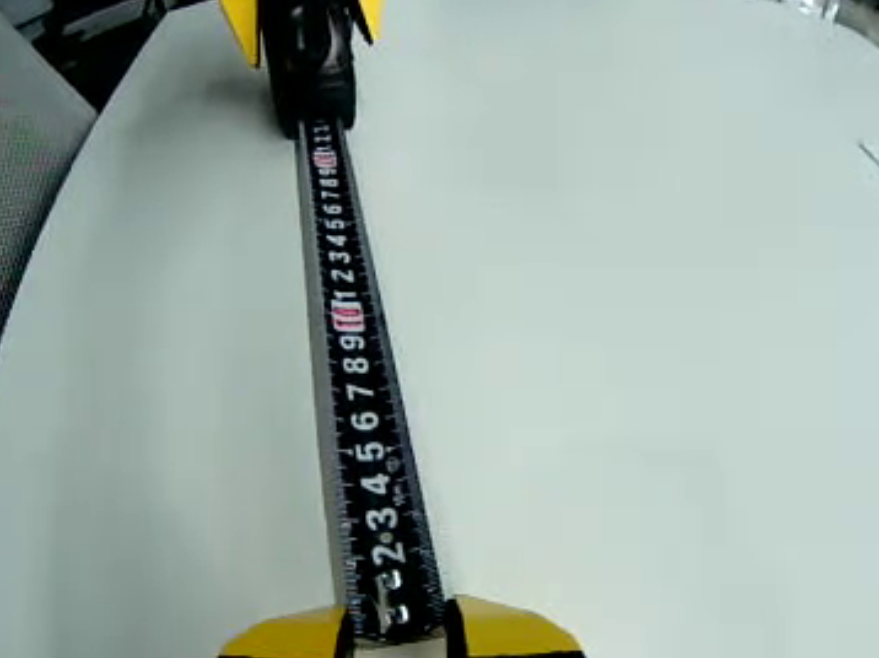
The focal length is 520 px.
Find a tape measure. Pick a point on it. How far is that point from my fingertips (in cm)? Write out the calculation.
Where the fingertips would meet: at (402, 599), depth ≈ 12.5 cm
Tape measure: at (379, 526), depth ≈ 12.8 cm
Forward = object depth − fingertip depth = 12.8 − 12.5 = 0.3 cm
Right of the fingertips ≈ -0.6 cm
Down from the fingertips ≈ -2.0 cm
Distance = √(forward² + right² + down²) = √(0.3² + (-0.6)² + (-2.0)²) = 2.1 cm
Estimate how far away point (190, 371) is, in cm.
17.7
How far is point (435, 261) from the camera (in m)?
0.20
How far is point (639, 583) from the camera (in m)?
0.13
